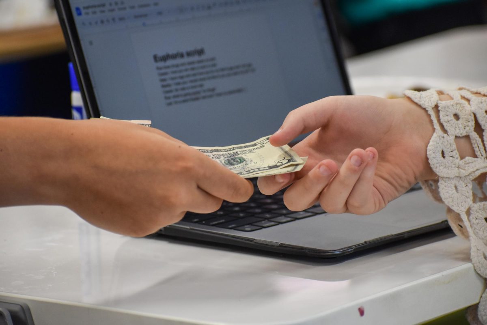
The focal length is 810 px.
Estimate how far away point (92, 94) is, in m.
0.670
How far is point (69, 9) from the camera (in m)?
0.685
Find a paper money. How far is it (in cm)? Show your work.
Location: (251, 157)
Edge pixels: (92, 117), (302, 166)
Span in the image = sqrt((302 - 92)^2 + (166 - 117)^2) = 216 px
Actual span ≈ 15.2 cm
Distance from the camera = focal length * actual span / span in the image = 810 * 15.2 / 216 = 57.0 cm
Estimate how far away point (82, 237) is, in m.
0.625
